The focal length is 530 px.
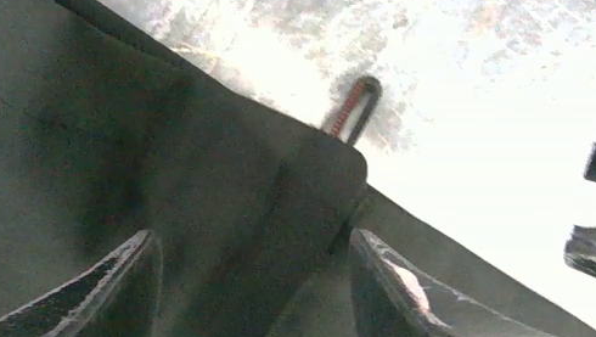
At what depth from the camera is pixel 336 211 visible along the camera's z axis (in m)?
0.15

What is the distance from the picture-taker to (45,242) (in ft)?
0.50

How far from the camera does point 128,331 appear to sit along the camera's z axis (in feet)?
0.35

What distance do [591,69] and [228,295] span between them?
0.13 metres

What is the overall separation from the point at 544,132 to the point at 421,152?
3.9 cm

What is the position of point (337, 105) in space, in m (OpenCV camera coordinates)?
(0.011, -0.019, 0.159)

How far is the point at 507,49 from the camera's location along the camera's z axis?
0.16 m

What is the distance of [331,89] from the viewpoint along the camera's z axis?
0.518 feet

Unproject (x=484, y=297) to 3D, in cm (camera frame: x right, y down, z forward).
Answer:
(5.8, 4.0, 16.7)

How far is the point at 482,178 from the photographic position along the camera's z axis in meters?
0.17

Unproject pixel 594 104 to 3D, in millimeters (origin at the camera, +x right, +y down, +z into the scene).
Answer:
(90, -20, 167)

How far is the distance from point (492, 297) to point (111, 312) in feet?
0.40

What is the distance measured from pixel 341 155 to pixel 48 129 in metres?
0.09

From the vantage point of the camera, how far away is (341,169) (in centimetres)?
15.5

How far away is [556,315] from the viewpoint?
173 mm

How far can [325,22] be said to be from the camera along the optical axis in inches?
6.07

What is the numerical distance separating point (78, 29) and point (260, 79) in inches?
2.12

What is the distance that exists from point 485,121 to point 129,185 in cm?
10.9
